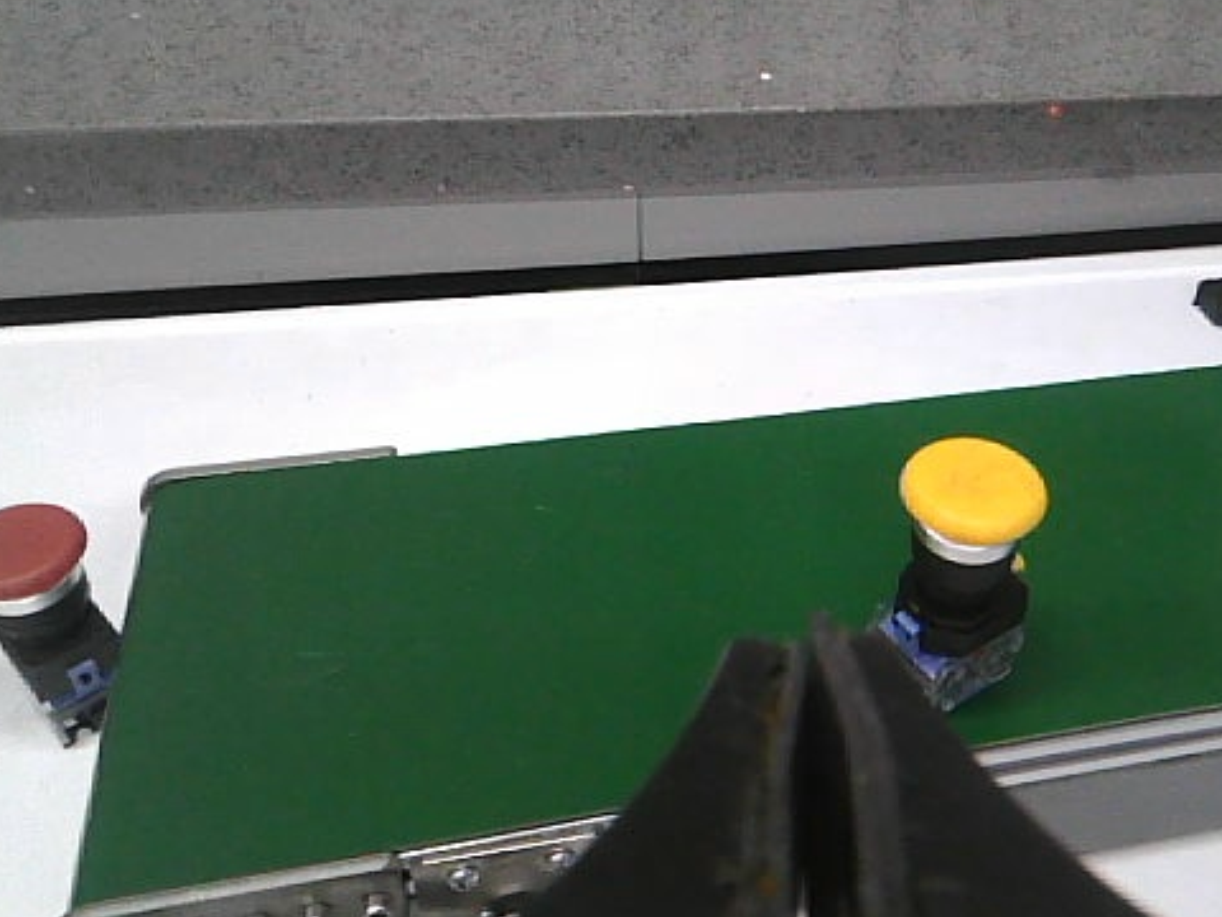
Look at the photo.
Question: Any idea how wide the yellow button at 976,490 is? I need it in cm.
Answer: 3.6 centimeters

Question: Give me the range from the camera to the red button at 36,541. I need it in cm.
Answer: 37.9 centimeters

Question: distance from camera to the yellow button at 976,490? I need it in cm.
Answer: 31.7 centimeters

